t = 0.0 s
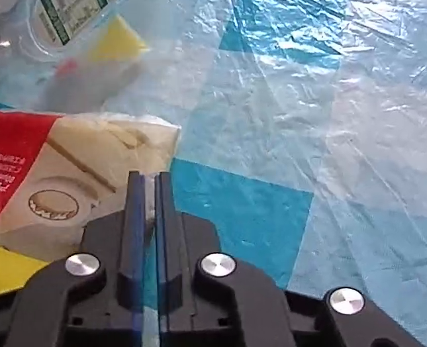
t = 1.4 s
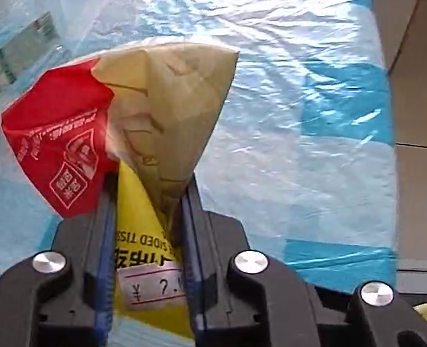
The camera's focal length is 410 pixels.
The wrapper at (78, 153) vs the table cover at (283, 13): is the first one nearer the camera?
Yep.

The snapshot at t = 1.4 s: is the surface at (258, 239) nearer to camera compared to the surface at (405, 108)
Yep.

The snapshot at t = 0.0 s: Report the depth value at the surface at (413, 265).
129 millimeters.

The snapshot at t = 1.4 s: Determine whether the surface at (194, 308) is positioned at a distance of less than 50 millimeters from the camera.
Nope.

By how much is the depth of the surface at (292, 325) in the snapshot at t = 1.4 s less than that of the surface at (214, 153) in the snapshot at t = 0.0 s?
87 millimeters.

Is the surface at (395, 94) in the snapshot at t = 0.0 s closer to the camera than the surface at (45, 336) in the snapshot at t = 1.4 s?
Nope.

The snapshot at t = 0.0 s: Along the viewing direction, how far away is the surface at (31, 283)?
73 millimeters.

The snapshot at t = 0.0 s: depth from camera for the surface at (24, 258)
131 millimeters.

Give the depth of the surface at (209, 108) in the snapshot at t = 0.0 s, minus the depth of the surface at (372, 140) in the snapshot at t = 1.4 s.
-37 millimeters.

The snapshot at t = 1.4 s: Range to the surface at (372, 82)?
222 millimeters.

